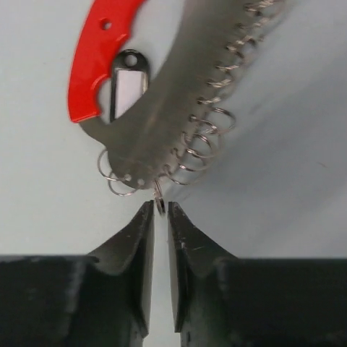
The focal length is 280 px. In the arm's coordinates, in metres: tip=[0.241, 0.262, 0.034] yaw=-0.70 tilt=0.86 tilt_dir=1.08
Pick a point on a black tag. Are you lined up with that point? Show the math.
Black tag: pixel (126, 88)
Where the gripper would land if lowered straight down: (168, 203)
Offset right in the image ≈ -0.023 m
Offset up in the image ≈ 0.068 m
Image right, in the arm's axes = (cos(yaw), sin(yaw)) = (cos(-0.70), sin(-0.70)) = (0.765, -0.644)
Image up, in the arm's axes = (-sin(yaw), cos(yaw)) = (0.644, 0.765)
Move = offset right × image right + offset up × image up = -0.023 × (0.765, -0.644) + 0.068 × (0.644, 0.765) = (0.026, 0.067) m
Target = tip + move = (0.241, 0.262) + (0.026, 0.067) = (0.267, 0.329) m
Length of the move = √(0.026² + 0.067²) = 0.072 m
Lined up (within 0.02 m)? 0.072 ≥ 0.02, so no
